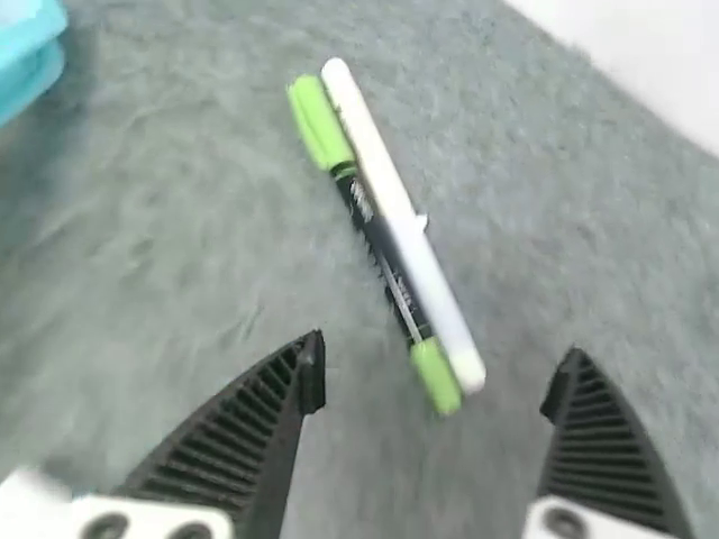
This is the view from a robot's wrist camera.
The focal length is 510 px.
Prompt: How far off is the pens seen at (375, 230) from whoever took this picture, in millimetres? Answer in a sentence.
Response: The distance between the lens and the pens seen at (375, 230) is 202 mm.

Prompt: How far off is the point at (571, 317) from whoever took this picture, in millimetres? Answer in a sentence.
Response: The distance between the lens and the point at (571, 317) is 225 mm.

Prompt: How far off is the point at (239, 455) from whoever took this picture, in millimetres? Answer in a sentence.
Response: The distance between the lens and the point at (239, 455) is 88 mm.

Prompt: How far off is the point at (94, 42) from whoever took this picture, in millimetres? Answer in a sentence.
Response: The distance between the lens and the point at (94, 42) is 202 mm.

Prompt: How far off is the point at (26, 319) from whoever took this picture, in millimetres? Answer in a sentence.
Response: The distance between the lens and the point at (26, 319) is 162 mm.

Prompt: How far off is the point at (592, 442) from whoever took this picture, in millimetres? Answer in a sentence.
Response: The distance between the lens and the point at (592, 442) is 92 mm.

